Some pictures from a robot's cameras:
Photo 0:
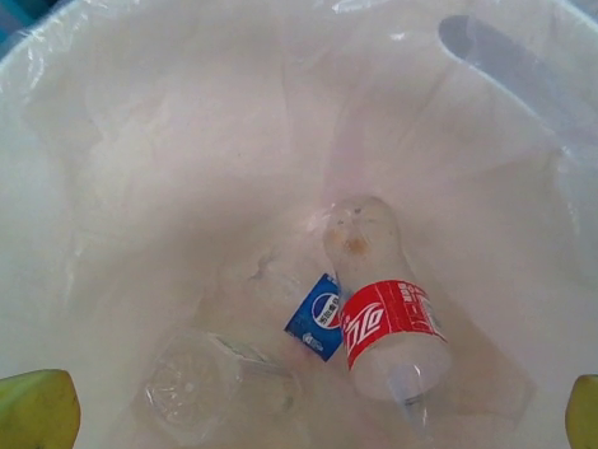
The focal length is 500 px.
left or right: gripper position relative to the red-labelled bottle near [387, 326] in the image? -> Left
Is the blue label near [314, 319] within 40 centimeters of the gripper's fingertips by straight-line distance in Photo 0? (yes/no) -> Yes
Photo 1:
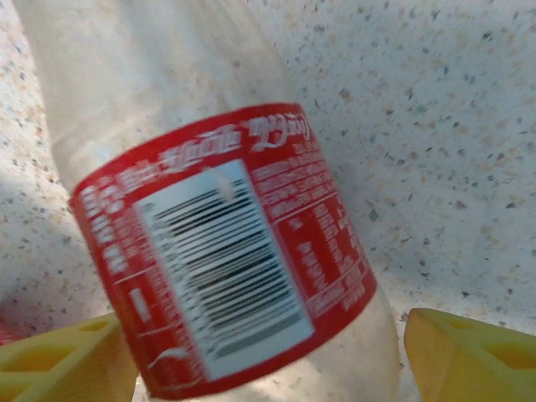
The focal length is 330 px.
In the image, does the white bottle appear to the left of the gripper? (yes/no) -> Yes
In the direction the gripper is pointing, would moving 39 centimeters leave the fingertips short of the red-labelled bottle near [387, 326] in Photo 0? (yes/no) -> No
